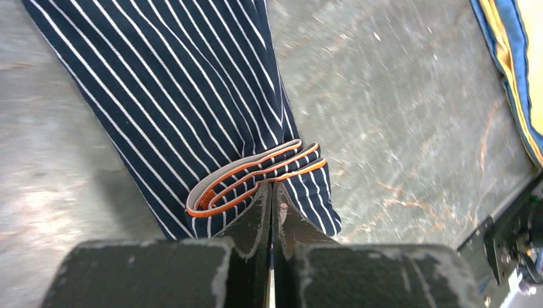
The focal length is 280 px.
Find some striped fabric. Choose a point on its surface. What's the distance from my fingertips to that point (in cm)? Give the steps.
Where the fingertips would meet: pixel (272, 189), depth ~ 14.9 cm
Striped fabric: pixel (168, 61), depth ~ 12.9 cm
Forward = object depth - fingertip depth = 12.9 - 14.9 = -2.0 cm
Right of the fingertips ~ -4.8 cm
Down from the fingertips ~ -6.2 cm
Straight-line distance = sqrt(forward**2 + right**2 + down**2) = sqrt((-2.0)**2 + (-4.8)**2 + (-6.2)**2) = 8.1 cm
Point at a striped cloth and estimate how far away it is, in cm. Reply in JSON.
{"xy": [510, 19], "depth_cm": 27.7}
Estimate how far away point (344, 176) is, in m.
0.198
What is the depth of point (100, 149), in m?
0.122
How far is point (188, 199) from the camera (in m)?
0.132
